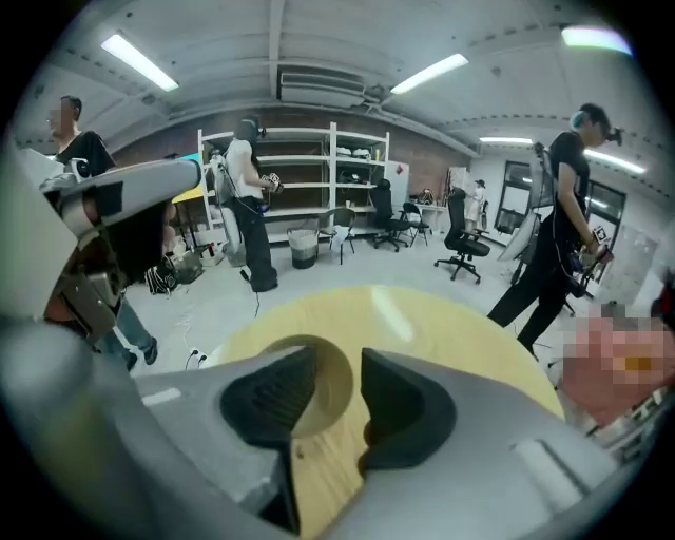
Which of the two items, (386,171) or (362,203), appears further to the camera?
(362,203)

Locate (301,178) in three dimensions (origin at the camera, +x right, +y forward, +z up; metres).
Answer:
(-0.707, 2.625, 1.679)

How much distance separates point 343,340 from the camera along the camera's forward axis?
0.259m

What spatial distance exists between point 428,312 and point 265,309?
1409 mm

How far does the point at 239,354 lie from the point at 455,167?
5.426 metres

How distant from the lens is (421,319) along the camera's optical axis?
0.295 m

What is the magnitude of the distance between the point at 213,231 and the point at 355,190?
289.2 cm

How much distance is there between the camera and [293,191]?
2.695 m

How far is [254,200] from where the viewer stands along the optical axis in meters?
1.210

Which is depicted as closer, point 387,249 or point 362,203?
point 387,249

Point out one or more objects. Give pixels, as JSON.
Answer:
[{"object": "bowl", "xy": [328, 393]}]

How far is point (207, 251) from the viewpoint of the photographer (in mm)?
2055

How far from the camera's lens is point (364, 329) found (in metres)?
0.280

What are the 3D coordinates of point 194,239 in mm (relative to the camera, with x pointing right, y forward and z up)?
(-2757, 2362, 578)

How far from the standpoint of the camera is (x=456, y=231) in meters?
1.738

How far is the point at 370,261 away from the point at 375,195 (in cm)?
123.1

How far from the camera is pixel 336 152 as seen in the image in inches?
86.84

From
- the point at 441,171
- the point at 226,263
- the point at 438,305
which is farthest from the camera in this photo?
the point at 441,171
